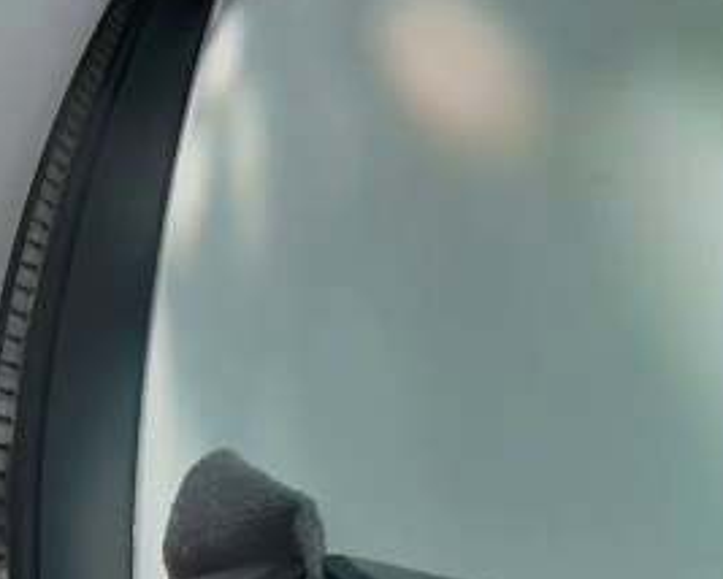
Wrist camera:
Give me the depth of pixel (x=345, y=445). [centimetres]
Roughly 10.6 cm.
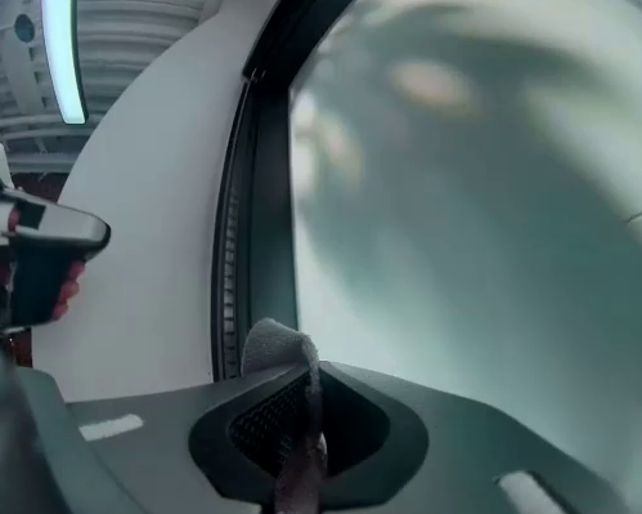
Give me the depth of pixel (x=287, y=124). [centimetres]
Roughly 33.9 cm.
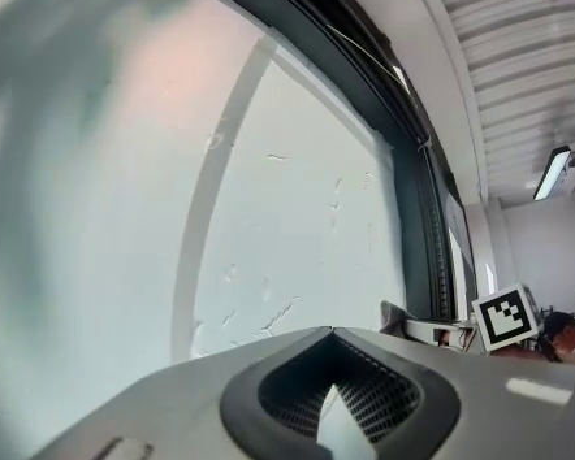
Give me the depth of pixel (x=164, y=306). [centimetres]
Roughly 12.0 cm.
